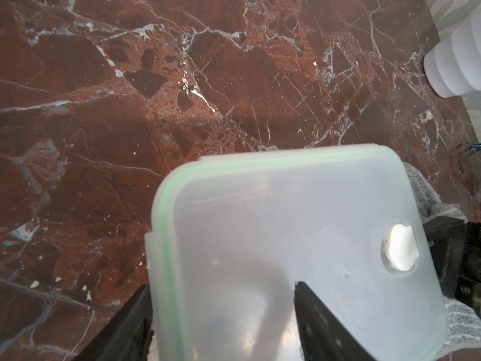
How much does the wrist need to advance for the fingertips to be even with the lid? Roughly 0.8 in.
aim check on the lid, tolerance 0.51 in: No.
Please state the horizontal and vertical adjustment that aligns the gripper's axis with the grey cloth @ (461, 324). 12.3 in to the right; 7.5 in down.
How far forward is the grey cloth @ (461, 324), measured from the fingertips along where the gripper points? Roughly 3.7 in.
